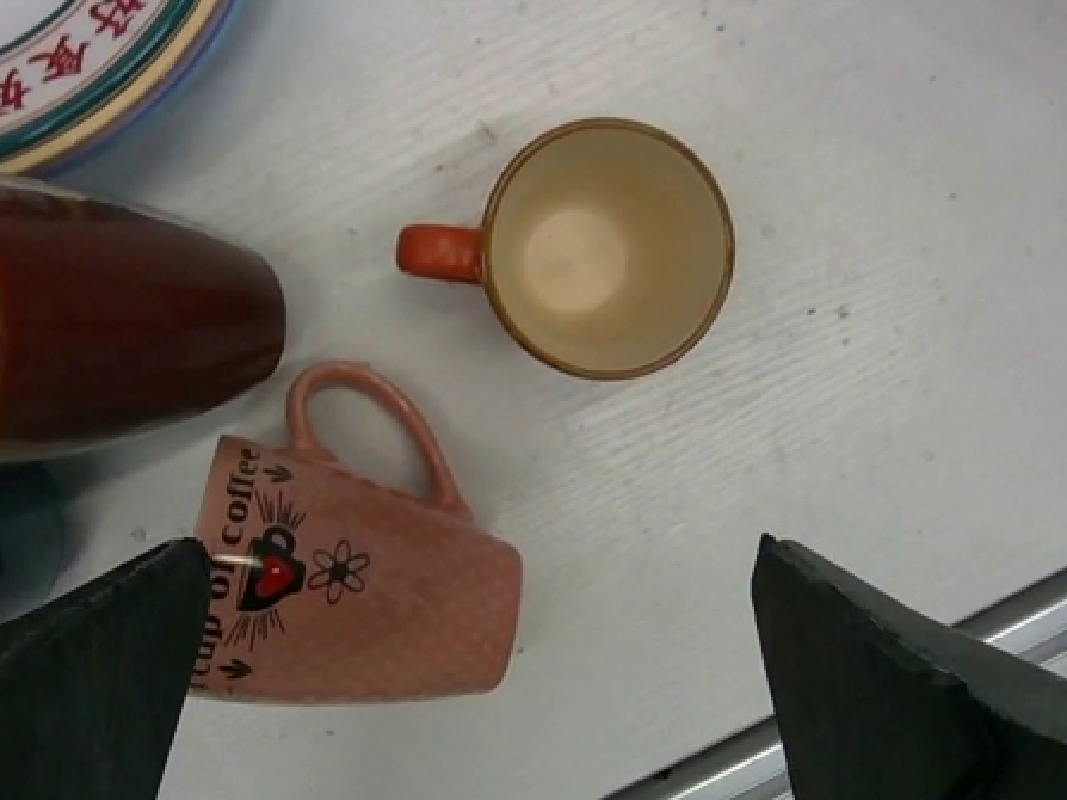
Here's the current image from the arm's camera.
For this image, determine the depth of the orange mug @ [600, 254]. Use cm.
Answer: From where the picture was taken, the orange mug @ [600, 254] is about 27.9 centimetres away.
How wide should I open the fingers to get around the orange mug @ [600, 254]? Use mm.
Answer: The estimated width of the orange mug @ [600, 254] is 64 millimetres.
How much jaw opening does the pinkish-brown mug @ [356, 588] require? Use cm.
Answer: To grasp the pinkish-brown mug @ [356, 588], the gripper must open about 8.0 centimetres.
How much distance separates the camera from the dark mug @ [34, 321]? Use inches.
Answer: The dark mug @ [34, 321] is at a depth of 7.1 inches.
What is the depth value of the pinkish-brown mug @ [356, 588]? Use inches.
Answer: From the viewpoint of this photo, the pinkish-brown mug @ [356, 588] is 9.0 inches away.
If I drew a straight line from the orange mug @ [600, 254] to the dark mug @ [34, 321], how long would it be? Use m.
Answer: As the crow flies, the orange mug @ [600, 254] to the dark mug @ [34, 321] is 0.158 metres.
